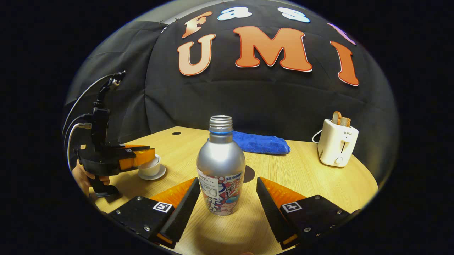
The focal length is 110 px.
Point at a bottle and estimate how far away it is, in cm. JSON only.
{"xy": [220, 166], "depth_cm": 11.0}
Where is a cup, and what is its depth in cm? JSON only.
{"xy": [150, 169], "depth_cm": 21.4}
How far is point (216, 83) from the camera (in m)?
0.509
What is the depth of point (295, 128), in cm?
46.6
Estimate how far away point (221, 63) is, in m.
0.456
